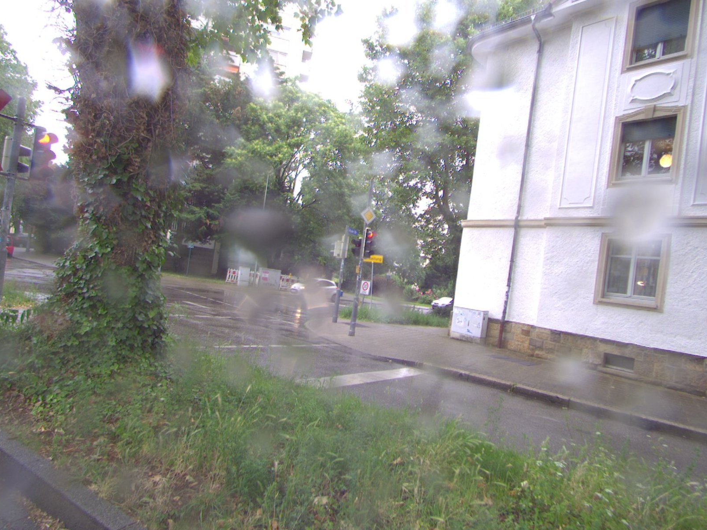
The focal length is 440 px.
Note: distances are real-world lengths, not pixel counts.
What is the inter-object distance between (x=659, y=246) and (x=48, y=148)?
13.3m

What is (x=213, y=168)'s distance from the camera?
32986mm

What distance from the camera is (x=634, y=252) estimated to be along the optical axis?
36.1 ft

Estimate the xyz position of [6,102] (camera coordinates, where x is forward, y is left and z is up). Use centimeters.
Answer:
(681, 532, 240)

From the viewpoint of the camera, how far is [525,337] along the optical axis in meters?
12.8

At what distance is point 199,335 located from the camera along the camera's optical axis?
9149 millimetres

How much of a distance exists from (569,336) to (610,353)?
3.38 ft

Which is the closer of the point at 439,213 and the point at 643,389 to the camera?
the point at 643,389

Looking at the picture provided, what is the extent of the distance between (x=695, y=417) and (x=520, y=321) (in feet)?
19.1

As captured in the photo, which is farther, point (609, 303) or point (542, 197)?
point (542, 197)

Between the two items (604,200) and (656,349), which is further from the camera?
(604,200)

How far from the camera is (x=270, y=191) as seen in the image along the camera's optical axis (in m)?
38.5

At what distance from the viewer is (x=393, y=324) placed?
1725 centimetres

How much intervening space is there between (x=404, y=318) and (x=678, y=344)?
32.2 feet

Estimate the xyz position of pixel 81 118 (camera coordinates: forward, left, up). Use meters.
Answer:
(4.14, 2.54, 1.31)

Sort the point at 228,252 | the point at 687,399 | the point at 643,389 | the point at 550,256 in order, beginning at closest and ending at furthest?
the point at 687,399 < the point at 643,389 < the point at 550,256 < the point at 228,252

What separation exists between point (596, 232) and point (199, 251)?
143 ft

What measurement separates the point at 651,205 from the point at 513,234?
12.4 ft

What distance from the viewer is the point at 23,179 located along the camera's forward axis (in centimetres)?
696

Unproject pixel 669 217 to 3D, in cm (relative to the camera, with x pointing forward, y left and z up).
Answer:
(1029, -750, 109)

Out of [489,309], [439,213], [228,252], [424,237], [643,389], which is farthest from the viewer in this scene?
[228,252]

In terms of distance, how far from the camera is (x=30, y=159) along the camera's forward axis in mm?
7044

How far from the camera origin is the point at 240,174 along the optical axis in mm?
35569
